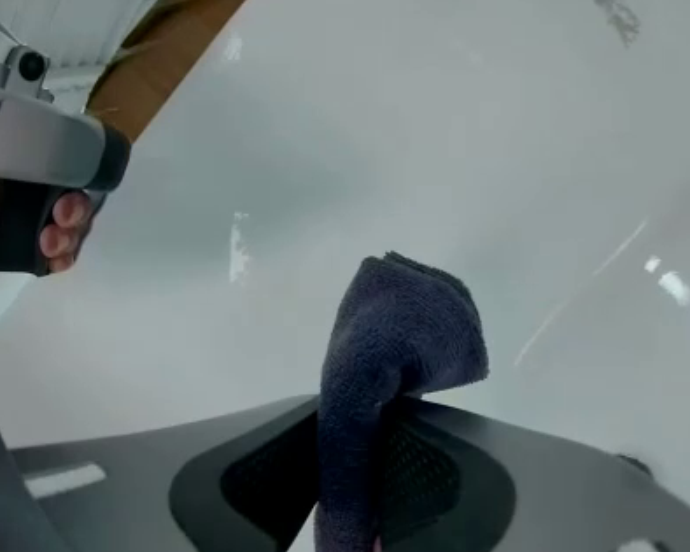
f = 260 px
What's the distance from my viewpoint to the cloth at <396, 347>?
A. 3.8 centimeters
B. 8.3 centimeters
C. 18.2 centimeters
B
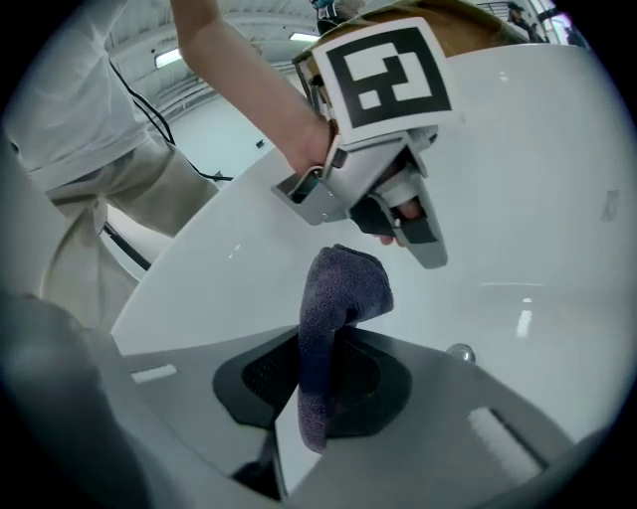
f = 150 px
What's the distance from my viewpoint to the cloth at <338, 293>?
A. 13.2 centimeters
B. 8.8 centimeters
B
